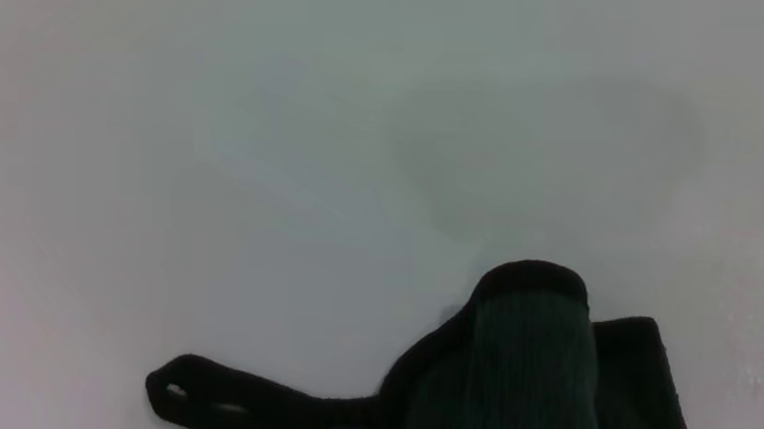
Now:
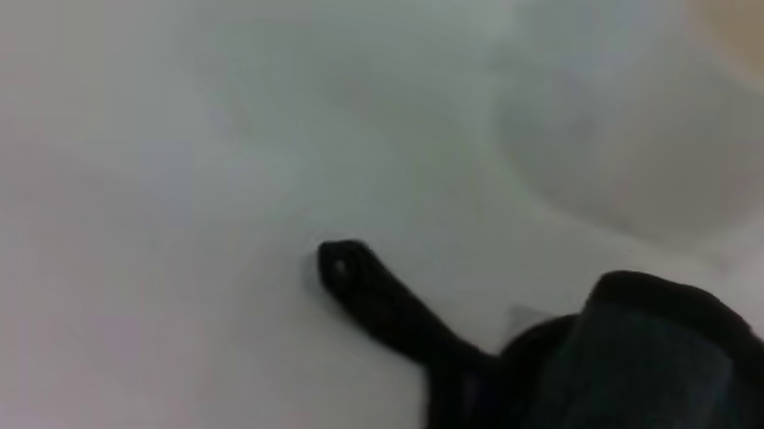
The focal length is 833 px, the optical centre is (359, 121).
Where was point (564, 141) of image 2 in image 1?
out of view
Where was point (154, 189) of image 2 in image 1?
out of view
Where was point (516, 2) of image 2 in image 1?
out of view
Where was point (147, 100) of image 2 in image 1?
out of view
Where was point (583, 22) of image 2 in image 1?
out of view
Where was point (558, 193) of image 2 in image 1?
out of view
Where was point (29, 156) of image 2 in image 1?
out of view
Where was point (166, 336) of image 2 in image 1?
out of view
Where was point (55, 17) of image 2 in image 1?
out of view
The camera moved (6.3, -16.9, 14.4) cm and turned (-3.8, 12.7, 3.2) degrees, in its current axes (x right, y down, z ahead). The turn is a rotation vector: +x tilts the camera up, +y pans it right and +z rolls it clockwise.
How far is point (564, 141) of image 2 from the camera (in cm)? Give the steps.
In image 1: out of view, so can't triangulate
Estimated depth ≈ 26.7 cm
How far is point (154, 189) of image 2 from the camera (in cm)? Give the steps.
In image 1: out of view, so can't triangulate
Estimated depth ≈ 23.3 cm
